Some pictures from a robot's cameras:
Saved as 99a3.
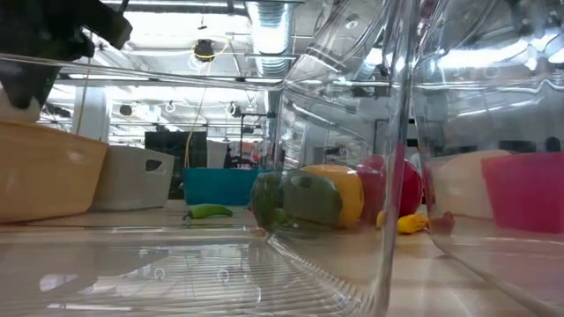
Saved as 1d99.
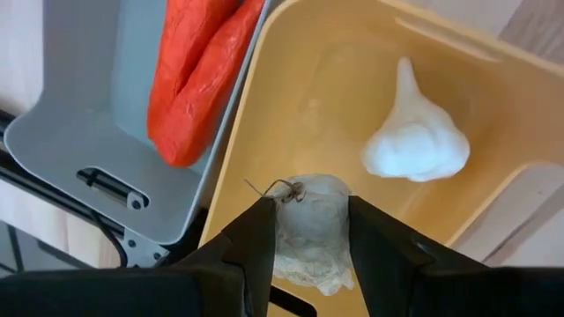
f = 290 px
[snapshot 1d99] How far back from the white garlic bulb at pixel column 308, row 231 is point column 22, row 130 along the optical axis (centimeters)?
9.5
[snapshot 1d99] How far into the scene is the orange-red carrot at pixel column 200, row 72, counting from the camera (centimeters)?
19.0
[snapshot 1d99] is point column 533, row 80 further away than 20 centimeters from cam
No
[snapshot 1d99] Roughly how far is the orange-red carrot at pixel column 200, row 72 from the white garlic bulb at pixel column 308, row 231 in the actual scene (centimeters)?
14.0
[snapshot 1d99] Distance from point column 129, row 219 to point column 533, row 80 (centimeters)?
24.2
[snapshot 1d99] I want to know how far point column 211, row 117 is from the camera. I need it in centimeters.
20.7
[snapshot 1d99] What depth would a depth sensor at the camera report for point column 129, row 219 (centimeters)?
20.0
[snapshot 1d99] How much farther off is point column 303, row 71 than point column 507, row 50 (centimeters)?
9.3
